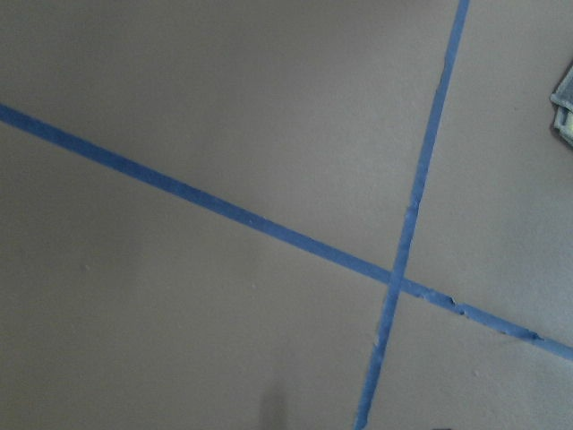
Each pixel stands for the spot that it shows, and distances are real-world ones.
**How distant is the point at [114, 325] from the point at [443, 302]?**
0.23 meters

**Would the point at [360, 245] be more than 0.4 meters from the camera in this shot?**
No

**Distance between the point at [360, 245] and the point at [487, 333] please**
0.12 meters

**Give the depth of the point at [544, 328] relative to the camera.**
0.33 meters

**Distance from camera to the point at [175, 351]: does it exceed 0.4 meters?**
No

